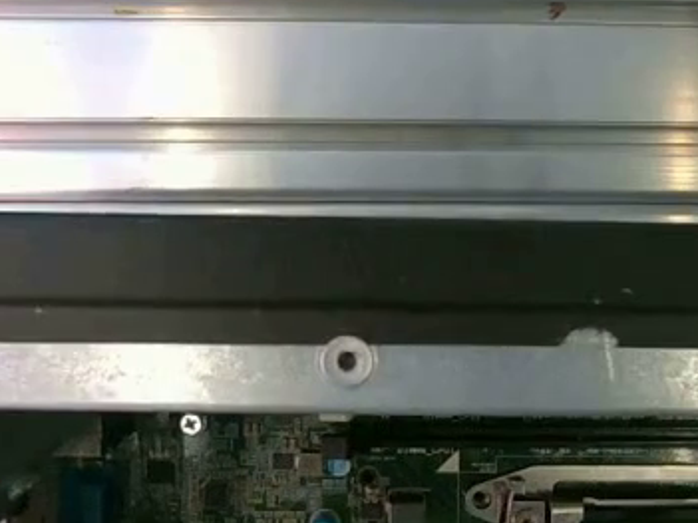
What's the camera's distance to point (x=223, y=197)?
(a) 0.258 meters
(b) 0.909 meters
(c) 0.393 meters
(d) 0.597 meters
a
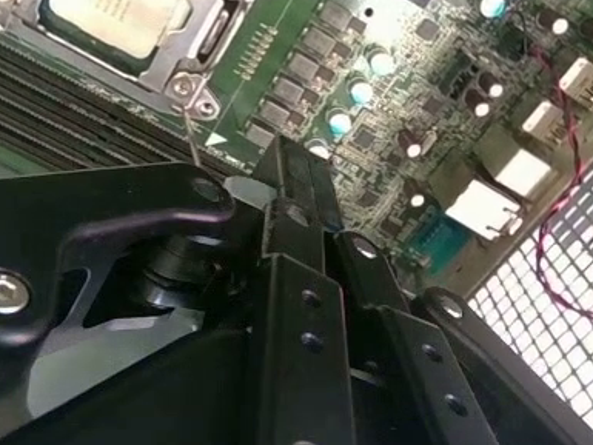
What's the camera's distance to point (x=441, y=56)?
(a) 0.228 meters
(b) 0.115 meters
a
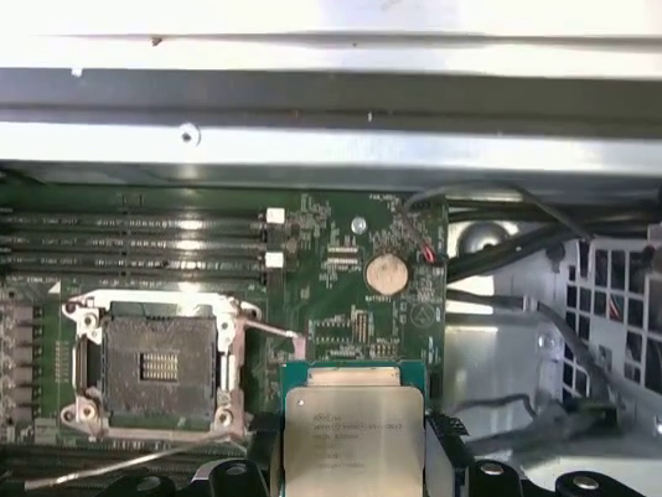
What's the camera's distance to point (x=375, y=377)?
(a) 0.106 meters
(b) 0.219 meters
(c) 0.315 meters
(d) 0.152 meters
d
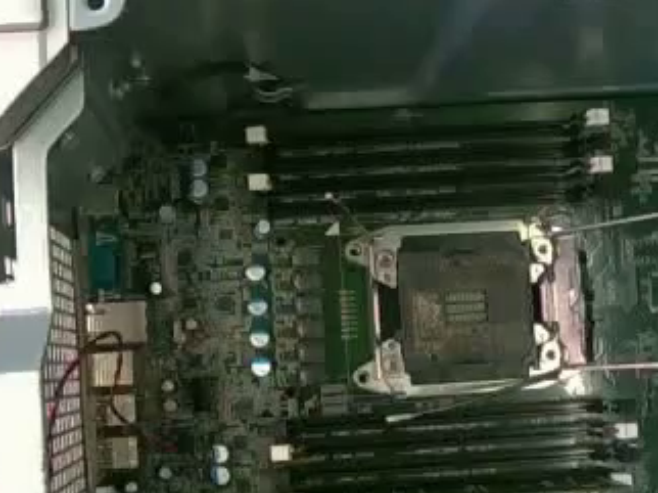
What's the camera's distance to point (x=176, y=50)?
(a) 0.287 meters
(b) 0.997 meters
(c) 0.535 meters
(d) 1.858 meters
a
